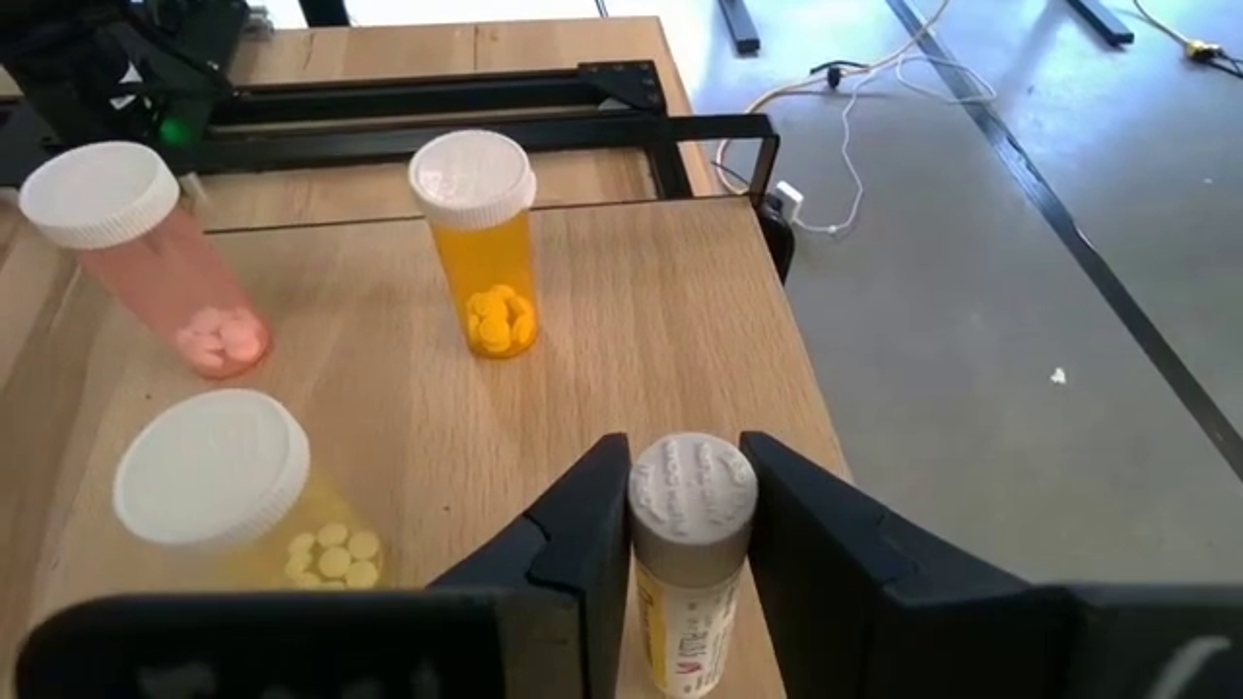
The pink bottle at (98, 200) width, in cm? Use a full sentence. The true width of the pink bottle at (98, 200) is 3cm.
